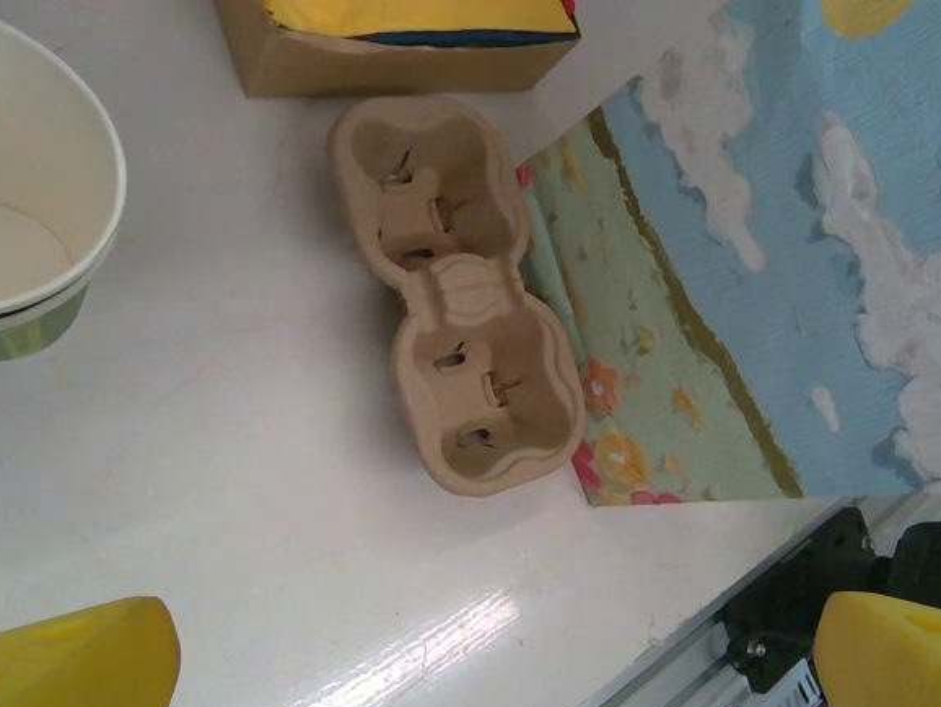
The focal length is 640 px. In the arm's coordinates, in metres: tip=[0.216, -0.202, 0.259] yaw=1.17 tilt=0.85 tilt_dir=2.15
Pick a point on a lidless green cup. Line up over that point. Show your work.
Lidless green cup: at (44, 162)
Spot straight below the gripper: (213, 569)
Error right in the picture ≈ -0.080 m
Error up in the picture ≈ 0.143 m
Picture right, in the arm's axes = (cos(yaw), sin(yaw)) = (cos(1.17), sin(1.17)) = (0.390, 0.921)
Picture up, in the arm's axes = (-sin(yaw), cos(yaw)) = (-0.921, 0.390)
Move = error right × picture right + error up × picture up = -0.080 × (0.390, 0.921) + 0.143 × (-0.921, 0.390) = (-0.163, -0.018) m
Goal = tip + move = (0.216, -0.202) + (-0.163, -0.018) = (0.053, -0.220) m
Distance to move = √((-0.163)² + (-0.018)²) = 0.164 m
Lined up before moving (within 0.02 m)? 0.164 ≥ 0.02, so no
